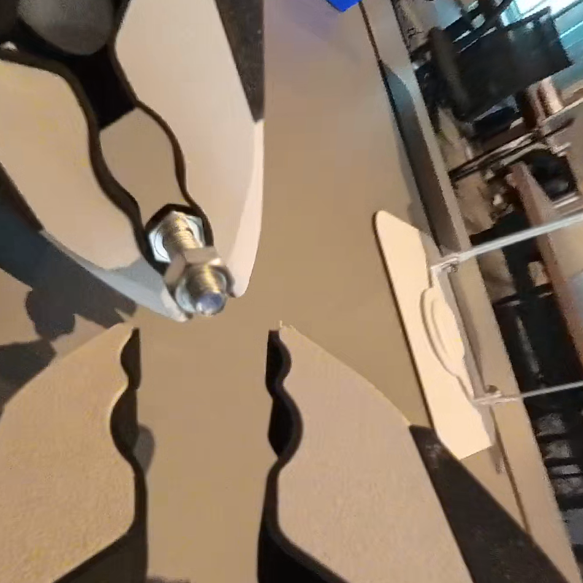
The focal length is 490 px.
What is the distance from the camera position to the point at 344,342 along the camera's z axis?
33.8cm

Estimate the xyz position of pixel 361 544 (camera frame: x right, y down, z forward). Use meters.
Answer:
(0.010, 0.037, 0.070)

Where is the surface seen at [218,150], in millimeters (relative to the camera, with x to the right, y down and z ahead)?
(-22, -36, 139)

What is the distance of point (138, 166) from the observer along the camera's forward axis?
233 mm

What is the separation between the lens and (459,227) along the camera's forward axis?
735mm

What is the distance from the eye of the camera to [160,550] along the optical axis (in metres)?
0.159

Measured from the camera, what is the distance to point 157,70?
0.416 ft

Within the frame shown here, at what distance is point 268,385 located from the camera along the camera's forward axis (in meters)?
0.125

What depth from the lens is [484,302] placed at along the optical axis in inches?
27.54

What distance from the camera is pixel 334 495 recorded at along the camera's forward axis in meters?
0.078

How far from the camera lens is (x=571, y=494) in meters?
1.755
